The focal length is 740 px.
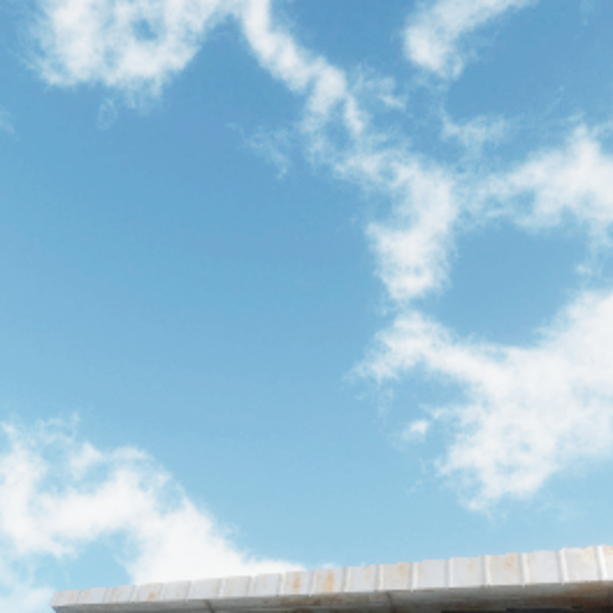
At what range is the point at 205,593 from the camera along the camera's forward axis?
11.9 meters

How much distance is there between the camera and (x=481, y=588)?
1076 centimetres

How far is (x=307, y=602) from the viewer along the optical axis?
1155 centimetres

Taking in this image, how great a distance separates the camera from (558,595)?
10.6 meters

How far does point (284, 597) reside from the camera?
11541mm

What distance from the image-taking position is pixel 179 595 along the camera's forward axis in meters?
12.0

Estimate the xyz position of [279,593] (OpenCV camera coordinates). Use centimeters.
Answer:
(-45, 477, 1154)

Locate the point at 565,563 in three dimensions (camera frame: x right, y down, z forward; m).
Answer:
(3.79, 3.89, 10.68)

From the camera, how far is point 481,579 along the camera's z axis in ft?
35.5

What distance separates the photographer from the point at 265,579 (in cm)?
1184

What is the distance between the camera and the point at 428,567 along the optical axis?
36.8 ft

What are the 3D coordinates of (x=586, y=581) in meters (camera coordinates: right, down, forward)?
(3.99, 4.04, 10.37)
